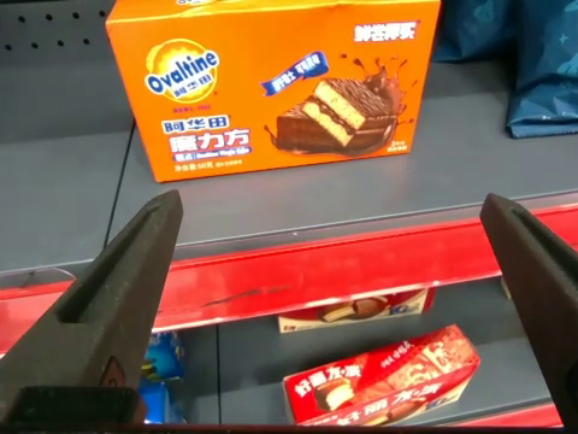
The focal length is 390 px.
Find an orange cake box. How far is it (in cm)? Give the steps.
Pixel: (275, 83)
Edge pixels: (127, 91), (422, 91)
Size in pixels = 422 - 127 = 295 px
Physical size ≈ 17.5 cm
Distance = focal length * physical size / size in pixels = 390 * 17.5 / 295 = 23.1 cm
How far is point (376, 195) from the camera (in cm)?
24.7
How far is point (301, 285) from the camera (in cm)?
24.0
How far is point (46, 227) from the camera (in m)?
0.234
